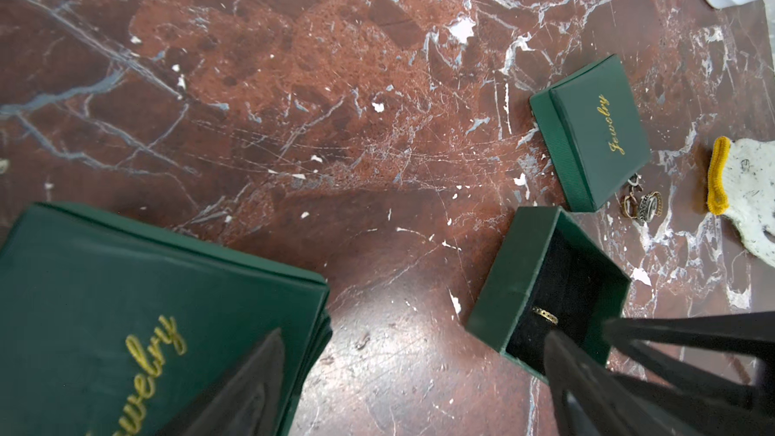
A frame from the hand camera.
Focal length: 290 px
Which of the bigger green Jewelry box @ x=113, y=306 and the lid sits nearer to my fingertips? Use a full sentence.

Between the bigger green Jewelry box and the lid, the end effector is closest to the bigger green Jewelry box.

